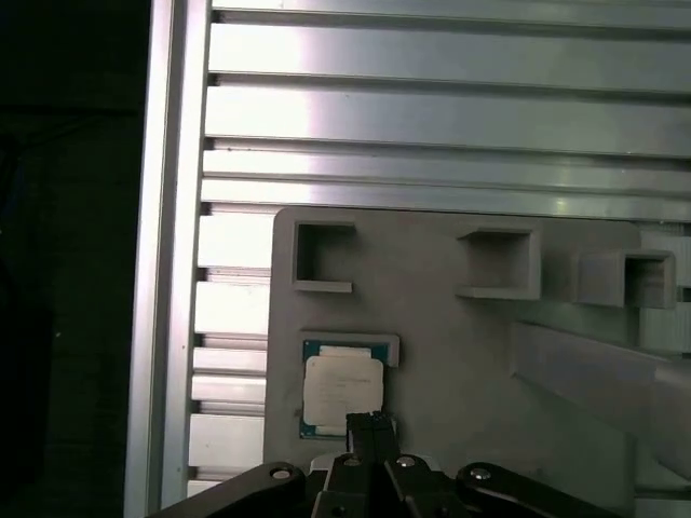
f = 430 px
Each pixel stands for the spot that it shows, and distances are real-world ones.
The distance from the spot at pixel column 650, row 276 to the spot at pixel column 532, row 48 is 15.1 cm.
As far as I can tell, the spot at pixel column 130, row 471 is 25.4 cm from the camera.
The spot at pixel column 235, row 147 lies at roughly 26.3 cm from the camera.
